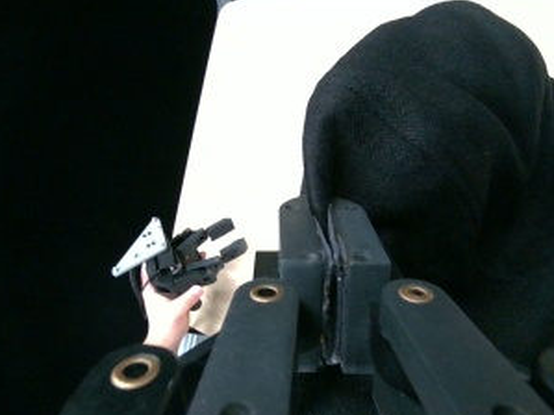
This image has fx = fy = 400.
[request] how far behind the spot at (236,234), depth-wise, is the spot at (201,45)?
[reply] 31.1 inches.
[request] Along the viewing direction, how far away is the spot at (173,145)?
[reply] 55.6 inches.
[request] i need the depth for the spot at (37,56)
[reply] 43.0 inches.
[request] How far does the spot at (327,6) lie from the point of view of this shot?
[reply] 23.2 inches.
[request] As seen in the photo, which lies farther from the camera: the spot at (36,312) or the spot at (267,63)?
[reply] The spot at (36,312).
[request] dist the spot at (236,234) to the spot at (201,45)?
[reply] 40.5 inches.
